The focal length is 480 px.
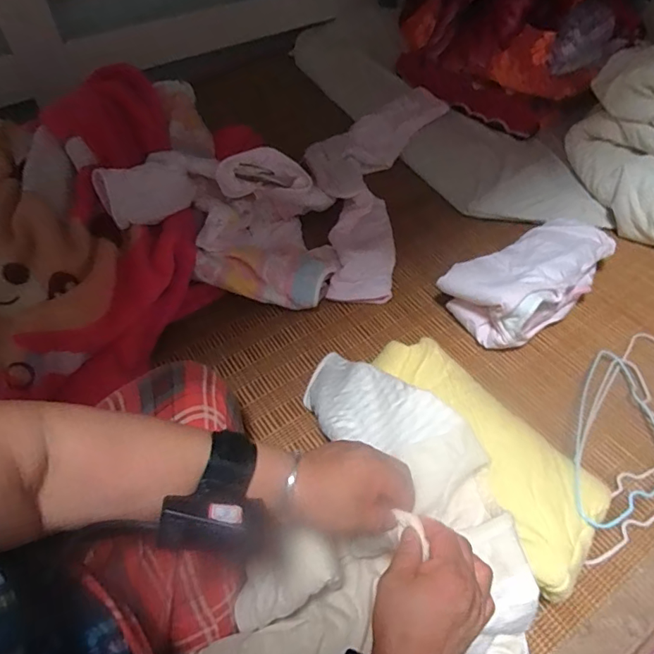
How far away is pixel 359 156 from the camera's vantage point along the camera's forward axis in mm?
924

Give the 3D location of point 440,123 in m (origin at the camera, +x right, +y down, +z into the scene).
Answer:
(0.235, -0.423, 0.999)

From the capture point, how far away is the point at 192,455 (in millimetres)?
349

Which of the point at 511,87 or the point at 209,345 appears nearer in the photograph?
the point at 209,345

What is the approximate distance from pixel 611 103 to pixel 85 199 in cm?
86.1

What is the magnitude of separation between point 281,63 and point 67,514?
1.215 metres

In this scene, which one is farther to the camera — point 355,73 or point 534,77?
point 355,73

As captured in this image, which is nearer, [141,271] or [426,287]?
[141,271]

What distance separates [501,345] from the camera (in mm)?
685

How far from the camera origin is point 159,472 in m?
0.333

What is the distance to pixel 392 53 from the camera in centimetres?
133.8

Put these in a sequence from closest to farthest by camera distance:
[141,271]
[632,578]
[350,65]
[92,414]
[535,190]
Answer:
[92,414], [632,578], [141,271], [535,190], [350,65]

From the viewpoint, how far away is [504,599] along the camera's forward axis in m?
0.391

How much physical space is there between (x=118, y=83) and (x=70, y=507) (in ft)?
2.444

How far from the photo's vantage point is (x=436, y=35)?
1004 mm

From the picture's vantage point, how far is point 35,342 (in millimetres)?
594

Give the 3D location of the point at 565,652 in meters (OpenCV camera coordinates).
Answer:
(0.235, 0.320, 0.472)

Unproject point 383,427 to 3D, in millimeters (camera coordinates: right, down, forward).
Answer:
(59, 105, 502)

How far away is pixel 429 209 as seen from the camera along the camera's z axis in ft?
2.931

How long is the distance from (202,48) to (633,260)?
41.29 inches

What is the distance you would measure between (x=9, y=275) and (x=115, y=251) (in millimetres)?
134

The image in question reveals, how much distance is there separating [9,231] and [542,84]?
0.921 meters

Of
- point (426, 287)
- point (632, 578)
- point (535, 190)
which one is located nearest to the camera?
point (632, 578)
